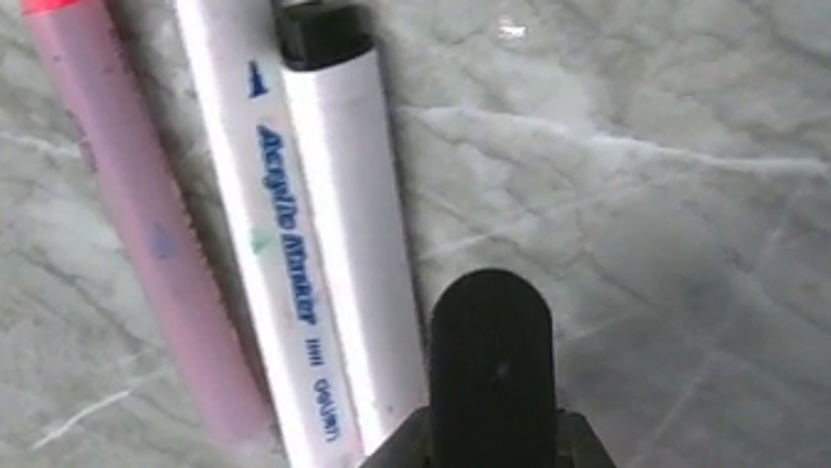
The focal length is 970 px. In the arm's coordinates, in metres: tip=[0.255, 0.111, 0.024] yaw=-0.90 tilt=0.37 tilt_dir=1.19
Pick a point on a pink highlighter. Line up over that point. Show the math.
Pink highlighter: at (65, 16)
Going straight down, the gripper lands at: (496, 432)
Offset right in the picture ≈ -0.060 m
Offset up in the picture ≈ 0.060 m
Picture right, in the arm's axes = (cos(yaw), sin(yaw)) = (cos(-0.90), sin(-0.90)) = (0.622, -0.783)
Picture up, in the arm's axes = (-sin(yaw), cos(yaw)) = (0.783, 0.622)
Move = offset right × picture right + offset up × picture up = -0.060 × (0.622, -0.783) + 0.060 × (0.783, 0.622) = (0.010, 0.084) m
Target = tip + move = (0.255, 0.111) + (0.010, 0.084) = (0.265, 0.195) m
Distance to move = √(0.010² + 0.084²) = 0.085 m
Lined up to begin with (within 0.02 m)? 0.085 ≥ 0.02, so no
